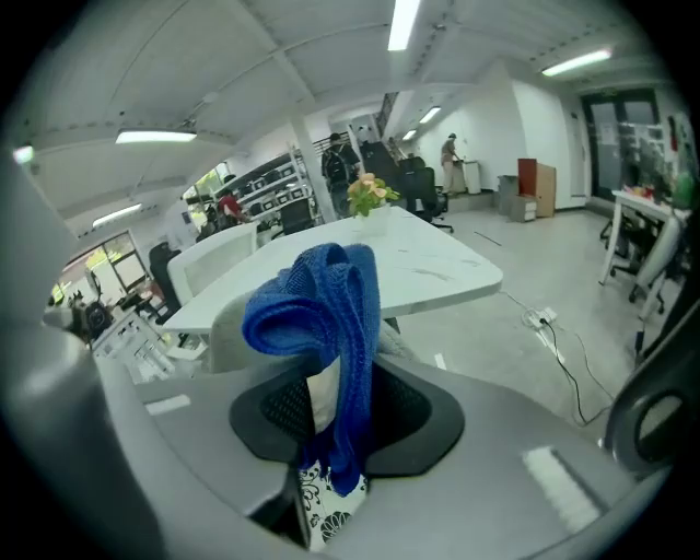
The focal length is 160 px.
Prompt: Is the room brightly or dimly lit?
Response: Brightly lit.

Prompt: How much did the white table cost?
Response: Can't tell from the photo.

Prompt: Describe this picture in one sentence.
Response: A gripper holds a crumpled blue cloth in front of a white table with a flower arrangement, in a large workspace with chairs, shelves and a few people in the background.

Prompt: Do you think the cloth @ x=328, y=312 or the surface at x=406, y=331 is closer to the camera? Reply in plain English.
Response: The nearer to the camera, of the cloth @ x=328, y=312 and the surface at x=406, y=331, is the cloth @ x=328, y=312.

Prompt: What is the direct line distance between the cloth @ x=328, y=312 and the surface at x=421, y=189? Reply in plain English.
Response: In the real scene, the cloth @ x=328, y=312 and the surface at x=421, y=189 are separated by 215 cm, point to point.

